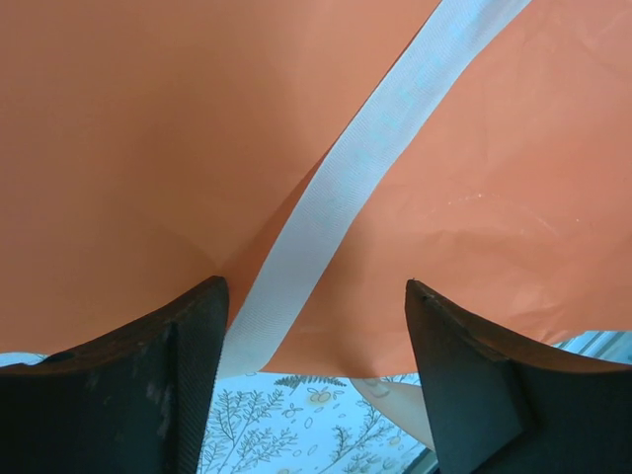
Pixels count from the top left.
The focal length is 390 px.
Please report the distance between the lens and the spot at (480, 391).
1: 8.1 cm
2: 5.3 cm
3: 12.4 cm
=> 1: 8.1 cm
Check which of the spot at (454, 393) and the spot at (234, 413) is farther from the camera.
1: the spot at (234, 413)
2: the spot at (454, 393)
=> 1: the spot at (234, 413)
How far into the scene is the spot at (474, 400), counting from the camera?
1: 8.4 cm
2: 24.6 cm
3: 4.9 cm
4: 14.4 cm
=> 1: 8.4 cm
11 cm: is the spot at (157, 380) farther than that from the camera?
1: No
2: Yes
=> 1: No
depth from camera for the spot at (161, 342)
1: 8.8 cm
2: 18.5 cm
3: 80.9 cm
4: 38.7 cm
=> 1: 8.8 cm
